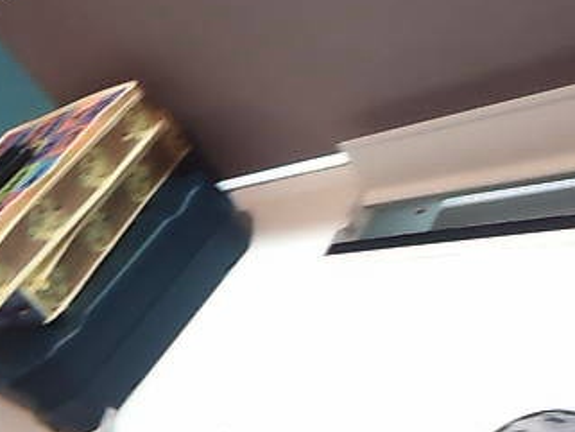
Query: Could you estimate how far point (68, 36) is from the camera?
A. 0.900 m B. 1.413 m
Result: A
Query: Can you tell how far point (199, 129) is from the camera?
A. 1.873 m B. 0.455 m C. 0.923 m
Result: C
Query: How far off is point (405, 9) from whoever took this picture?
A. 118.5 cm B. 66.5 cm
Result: B
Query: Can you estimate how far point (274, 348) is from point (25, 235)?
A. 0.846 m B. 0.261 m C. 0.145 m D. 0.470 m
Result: B
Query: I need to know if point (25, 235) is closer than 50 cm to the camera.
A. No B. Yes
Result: A
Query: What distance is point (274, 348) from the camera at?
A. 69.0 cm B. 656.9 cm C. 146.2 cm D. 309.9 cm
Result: A
